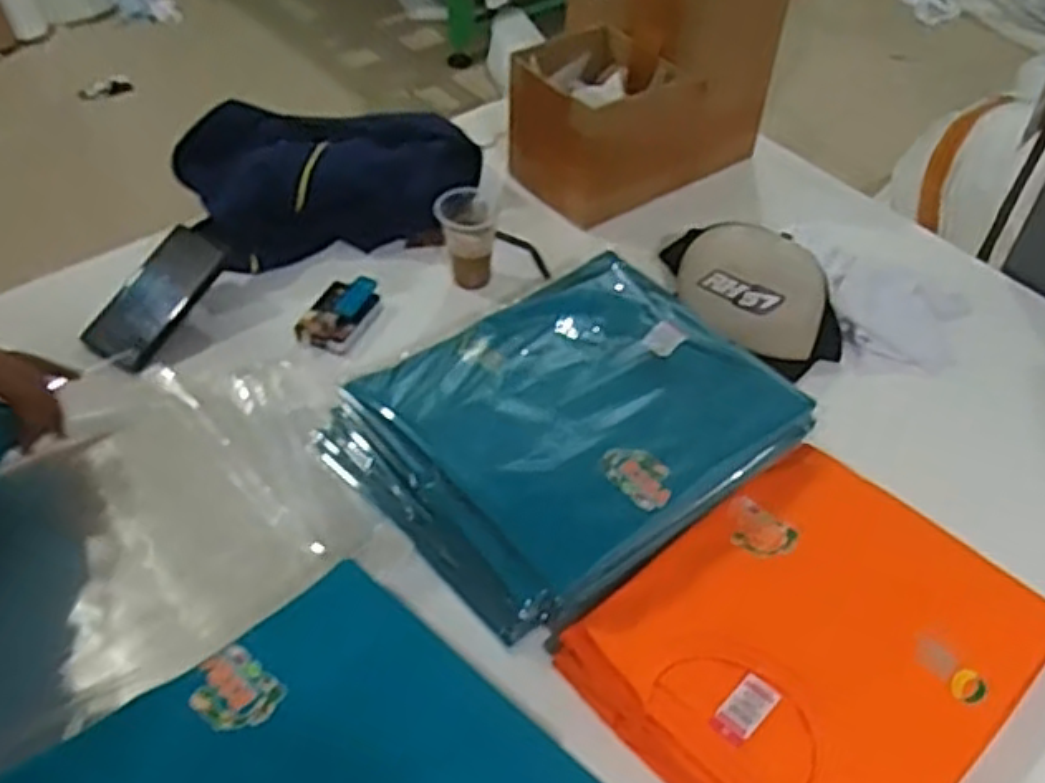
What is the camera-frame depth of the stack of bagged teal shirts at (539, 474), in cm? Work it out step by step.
Edges: (417, 551), (704, 324)
Physical size parallel to the image plane: about 33.0 cm
Size in pixels = sqrt((704 - 417)^2 + (551 - 324)^2) = 366 px
Focal length: about 930 px
Depth = focal length * physical size / size in pixels = 930 * 33.0 / 366 = 83.9 cm
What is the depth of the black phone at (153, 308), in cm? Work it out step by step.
Edges: (208, 234), (104, 358)
Physical size parallel to the image plane: about 16.9 cm
Size in pixels = sqrt((208 - 104)^2 + (358 - 234)^2) = 162 px
Depth = focal length * physical size / size in pixels = 930 * 16.9 / 162 = 97.0 cm
